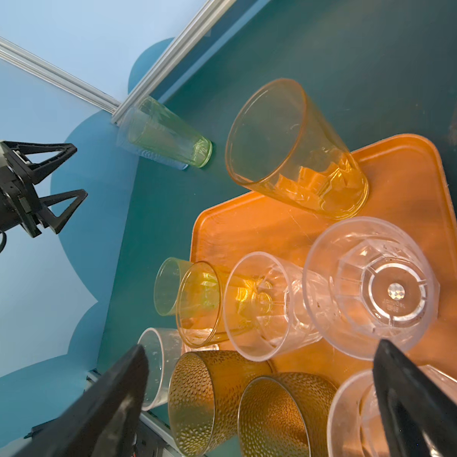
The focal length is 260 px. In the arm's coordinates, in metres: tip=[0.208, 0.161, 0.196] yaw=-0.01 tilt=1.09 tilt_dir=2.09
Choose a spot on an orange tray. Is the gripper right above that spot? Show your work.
Orange tray: pixel (253, 222)
Spot straight below the gripper: (365, 343)
Gap right in the picture ≈ -0.174 m
Gap up in the picture ≈ 0.144 m
Picture right, in the arm's axes = (cos(yaw), sin(yaw)) = (cos(-0.01), sin(-0.01)) = (1.000, -0.010)
Picture up, in the arm's axes = (-sin(yaw), cos(yaw)) = (0.010, 1.000)
Move = gap right × picture right + gap up × picture up = -0.174 × (1.000, -0.010) + 0.144 × (0.010, 1.000) = (-0.173, 0.146) m
Target = tip + move = (0.208, 0.161) + (-0.173, 0.146) = (0.035, 0.307) m
Distance to move = √((-0.173)² + 0.146²) = 0.226 m
Lined up (within 0.02 m)? 0.226 ≥ 0.02, so no
